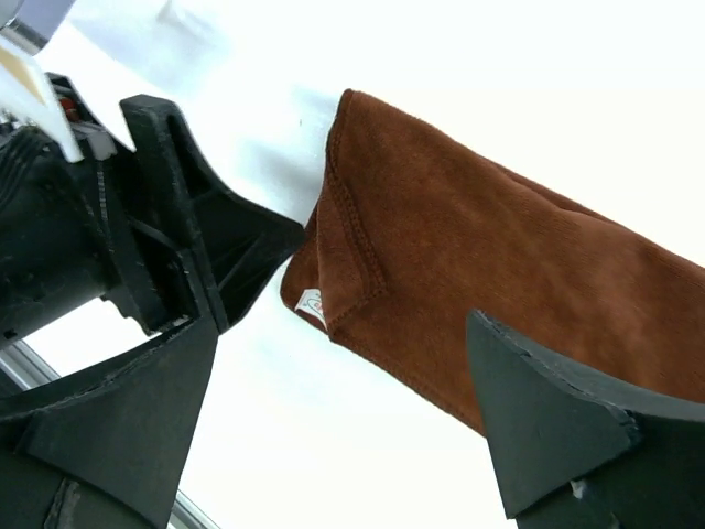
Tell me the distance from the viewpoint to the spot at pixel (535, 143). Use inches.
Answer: Approximately 9.6in.
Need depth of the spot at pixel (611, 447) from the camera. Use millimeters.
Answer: 64mm.
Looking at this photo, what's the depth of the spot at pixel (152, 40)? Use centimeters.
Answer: Looks like 33.3cm.
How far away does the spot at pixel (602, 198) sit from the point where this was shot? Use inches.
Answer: That's 9.3in.
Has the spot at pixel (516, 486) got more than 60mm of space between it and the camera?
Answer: Yes
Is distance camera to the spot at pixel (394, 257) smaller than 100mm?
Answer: No
